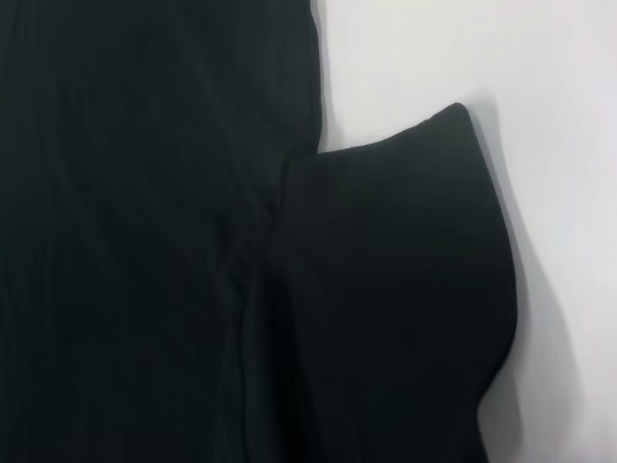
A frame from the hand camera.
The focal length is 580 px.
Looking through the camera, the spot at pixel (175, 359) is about 30.7 cm away.
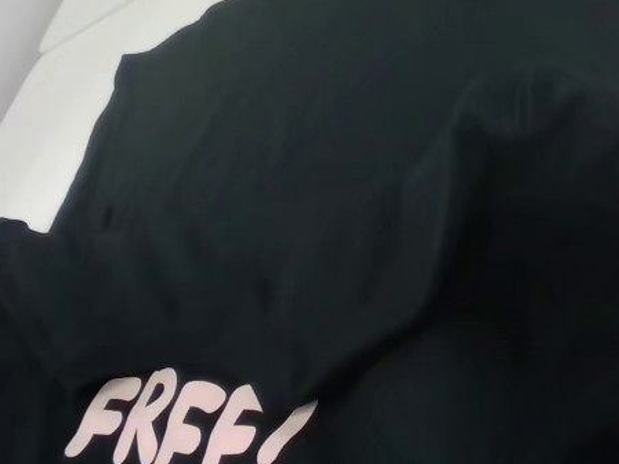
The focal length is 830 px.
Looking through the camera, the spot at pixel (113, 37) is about 79.3 cm away.
